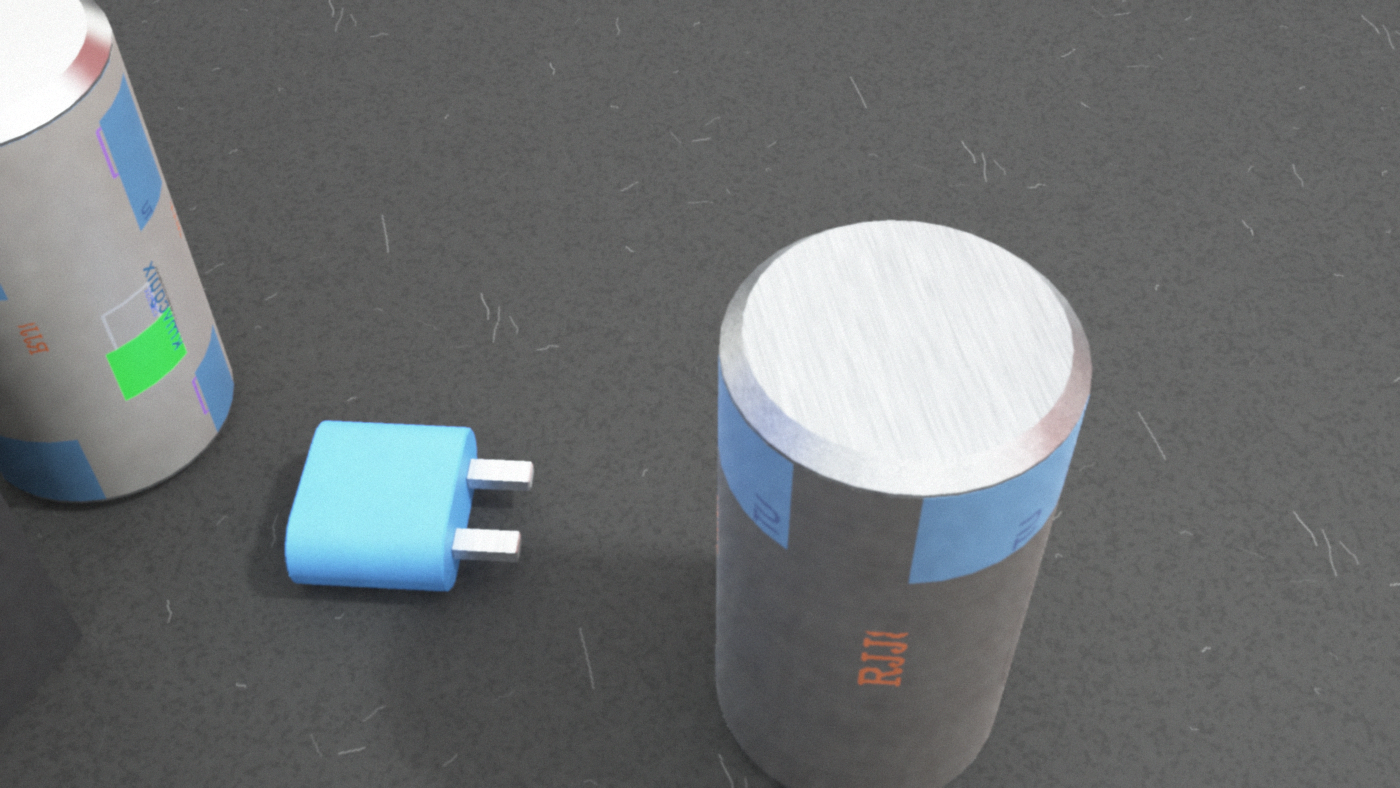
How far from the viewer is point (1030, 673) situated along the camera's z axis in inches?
14.17

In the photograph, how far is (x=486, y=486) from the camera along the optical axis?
385 mm

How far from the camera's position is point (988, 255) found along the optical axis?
0.914ft

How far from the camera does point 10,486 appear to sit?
1.305 feet

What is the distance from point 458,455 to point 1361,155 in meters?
0.307

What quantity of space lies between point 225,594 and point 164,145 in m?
0.182

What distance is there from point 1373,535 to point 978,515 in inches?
7.20

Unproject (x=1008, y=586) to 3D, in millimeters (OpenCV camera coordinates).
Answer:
(57, 36, 280)

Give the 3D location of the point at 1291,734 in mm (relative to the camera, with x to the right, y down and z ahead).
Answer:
(137, 79, 349)

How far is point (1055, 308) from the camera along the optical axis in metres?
0.269

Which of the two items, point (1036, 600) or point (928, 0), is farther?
point (928, 0)

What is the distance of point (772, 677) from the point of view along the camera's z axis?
12.08 inches

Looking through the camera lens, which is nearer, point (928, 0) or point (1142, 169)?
point (1142, 169)

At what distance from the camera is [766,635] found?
29.8 centimetres

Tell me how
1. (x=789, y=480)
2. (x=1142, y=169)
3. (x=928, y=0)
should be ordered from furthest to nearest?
(x=928, y=0) > (x=1142, y=169) > (x=789, y=480)

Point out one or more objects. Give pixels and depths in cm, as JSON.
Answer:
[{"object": "can", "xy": [885, 496], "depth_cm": 24.8}]

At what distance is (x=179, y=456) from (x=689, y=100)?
0.680 ft

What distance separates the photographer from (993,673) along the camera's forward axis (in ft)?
1.012
